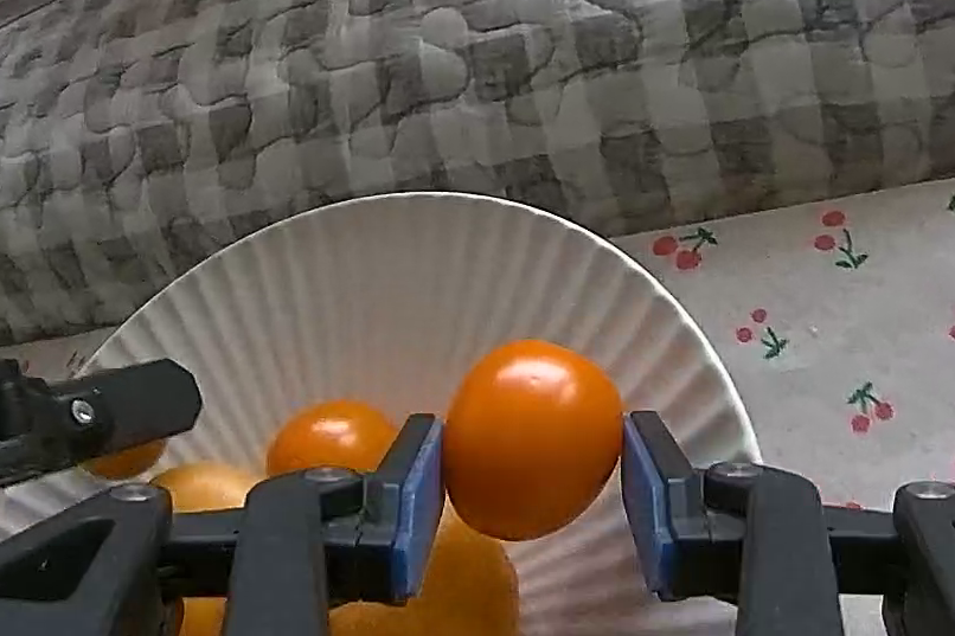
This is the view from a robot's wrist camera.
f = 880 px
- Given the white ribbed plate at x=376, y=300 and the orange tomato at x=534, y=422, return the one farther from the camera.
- the white ribbed plate
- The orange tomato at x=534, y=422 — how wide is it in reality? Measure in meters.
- 0.03 meters
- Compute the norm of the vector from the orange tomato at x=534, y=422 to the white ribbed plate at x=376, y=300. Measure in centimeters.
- 10 centimeters
